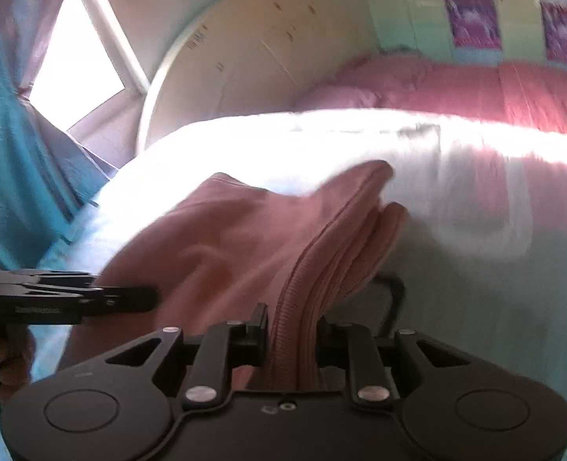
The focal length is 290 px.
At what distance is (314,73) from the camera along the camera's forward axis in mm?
1344

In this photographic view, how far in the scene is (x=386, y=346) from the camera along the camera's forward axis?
0.270ft

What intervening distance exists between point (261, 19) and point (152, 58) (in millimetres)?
512

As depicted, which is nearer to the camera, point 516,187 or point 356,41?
point 516,187

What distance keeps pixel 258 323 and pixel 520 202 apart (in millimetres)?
263

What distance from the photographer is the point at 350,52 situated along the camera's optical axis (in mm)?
1595

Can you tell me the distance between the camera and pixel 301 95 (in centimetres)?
129.1

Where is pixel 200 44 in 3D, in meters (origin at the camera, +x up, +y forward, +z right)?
(0.656, 0.851, -0.291)

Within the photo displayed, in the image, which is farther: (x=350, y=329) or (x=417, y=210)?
(x=417, y=210)

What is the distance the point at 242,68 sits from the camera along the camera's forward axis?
101.0cm

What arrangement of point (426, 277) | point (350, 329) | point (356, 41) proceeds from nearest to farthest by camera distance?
point (350, 329) → point (426, 277) → point (356, 41)

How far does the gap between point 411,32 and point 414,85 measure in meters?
1.105

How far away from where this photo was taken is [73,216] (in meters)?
0.588

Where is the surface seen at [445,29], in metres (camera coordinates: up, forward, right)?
(1.523, 1.554, 1.186)

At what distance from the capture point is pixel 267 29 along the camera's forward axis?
1.057 metres

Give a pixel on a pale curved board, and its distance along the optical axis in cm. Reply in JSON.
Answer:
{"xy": [255, 60], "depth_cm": 105.2}

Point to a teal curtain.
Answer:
[16,151]

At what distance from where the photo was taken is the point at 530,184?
0.217 m

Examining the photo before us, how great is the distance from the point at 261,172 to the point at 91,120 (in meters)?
0.711
